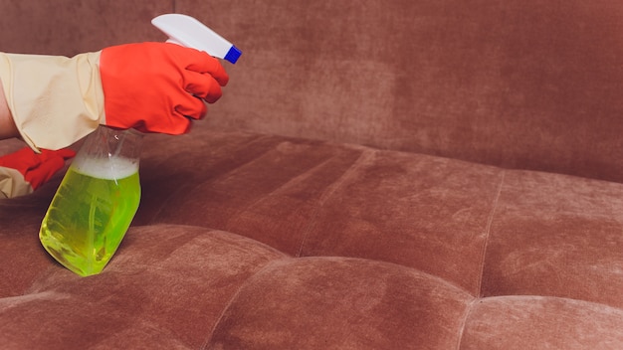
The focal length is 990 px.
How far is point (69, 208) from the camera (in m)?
0.940
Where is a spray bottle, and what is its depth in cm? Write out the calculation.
Pixel: (110, 175)
Opposite edges: (61, 262), (200, 22)
Span in the image = √((200 − 61)² + (262 − 22)²) = 277 px
Real span ≈ 26.4 cm
Distance = focal length × real span / span in the image = 990 × 26.4 / 277 = 94.4 cm
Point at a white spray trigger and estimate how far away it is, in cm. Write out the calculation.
Pixel: (195, 36)
Opposite edges: (154, 18), (239, 56)
Span in the image = √((239 − 154)² + (56 − 18)²) = 93 px
Real span ≈ 8.8 cm
Distance = focal length × real span / span in the image = 990 × 8.8 / 93 = 93.7 cm
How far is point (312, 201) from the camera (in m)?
1.063
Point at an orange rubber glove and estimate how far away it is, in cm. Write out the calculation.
Pixel: (158, 86)
Opposite edges: (103, 87), (226, 84)
Span in the image = √((226 − 103)² + (87 − 84)²) = 123 px
Real span ≈ 11.3 cm
Distance = focal length × real span / span in the image = 990 × 11.3 / 123 = 91.0 cm
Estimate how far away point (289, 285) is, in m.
0.854
